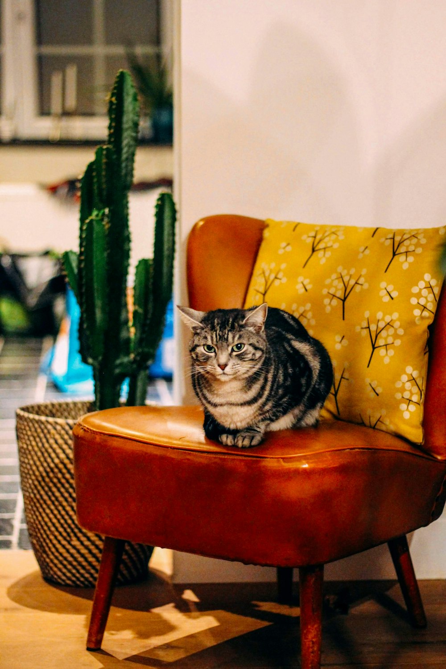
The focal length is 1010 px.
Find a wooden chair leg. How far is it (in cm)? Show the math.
Pixel: (104, 590)
Opposite edges: (92, 649), (115, 539)
Span in the image = √((115 - 92)² + (649 - 539)²) = 112 px
True span ≈ 21.0 cm
Depth = focal length · true span / span in the image = 1010 · 21.0 / 112 = 189.4 cm
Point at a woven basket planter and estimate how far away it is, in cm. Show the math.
Pixel: (59, 499)
Opposite edges: (30, 405), (91, 586)
Span in the image = √((91 - 30)² + (586 - 405)²) = 191 px
True span ≈ 40.0 cm
Depth = focal length · true span / span in the image = 1010 · 40.0 / 191 = 211.5 cm
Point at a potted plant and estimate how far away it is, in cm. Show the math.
Pixel: (100, 347)
Opposite edges: (60, 584), (128, 74)
Span in the image = √((128 - 60)² + (584 - 74)²) = 515 px
True span ≈ 108.9 cm
Depth = focal length · true span / span in the image = 1010 · 108.9 / 515 = 213.6 cm
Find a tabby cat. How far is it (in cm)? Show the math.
Pixel: (254, 373)
Opposite edges: (179, 308), (317, 414)
Span in the image = √((317 - 179)² + (414 - 308)²) = 174 px
True span ≈ 31.4 cm
Depth = focal length · true span / span in the image = 1010 · 31.4 / 174 = 182.3 cm
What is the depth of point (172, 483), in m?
1.75
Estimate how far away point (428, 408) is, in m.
1.87
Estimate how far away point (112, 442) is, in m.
1.80
